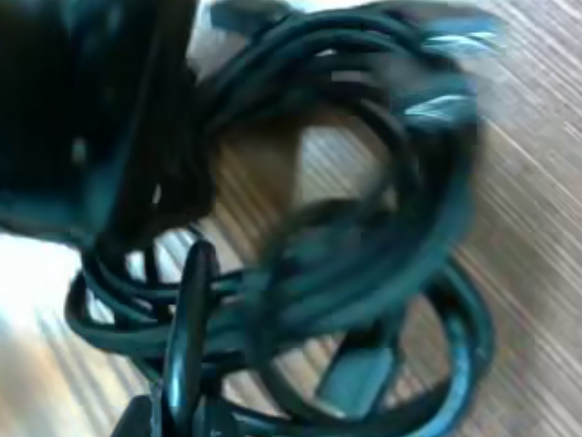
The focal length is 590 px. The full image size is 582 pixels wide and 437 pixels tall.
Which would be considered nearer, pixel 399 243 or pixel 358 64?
pixel 399 243

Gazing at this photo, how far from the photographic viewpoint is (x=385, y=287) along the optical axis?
0.163 meters

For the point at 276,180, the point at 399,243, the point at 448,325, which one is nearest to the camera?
the point at 399,243

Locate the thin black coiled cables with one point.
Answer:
(390, 229)

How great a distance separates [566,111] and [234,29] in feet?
0.385

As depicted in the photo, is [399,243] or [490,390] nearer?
[399,243]

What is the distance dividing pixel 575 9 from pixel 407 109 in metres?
0.061

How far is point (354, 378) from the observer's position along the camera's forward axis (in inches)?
7.36

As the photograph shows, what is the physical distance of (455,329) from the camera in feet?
0.649

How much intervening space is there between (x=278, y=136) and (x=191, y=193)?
0.045 metres

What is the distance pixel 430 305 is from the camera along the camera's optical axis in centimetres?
20.6

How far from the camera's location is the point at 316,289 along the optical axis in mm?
160

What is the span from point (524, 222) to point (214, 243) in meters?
0.104

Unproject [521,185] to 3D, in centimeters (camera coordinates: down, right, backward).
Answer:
(-1.1, 7.2, -20.3)

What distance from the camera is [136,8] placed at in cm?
12.3

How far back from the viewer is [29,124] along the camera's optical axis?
0.118 meters

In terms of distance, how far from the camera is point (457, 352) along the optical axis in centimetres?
19.7

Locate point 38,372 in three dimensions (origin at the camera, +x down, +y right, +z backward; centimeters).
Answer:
(6.6, -10.7, -23.7)
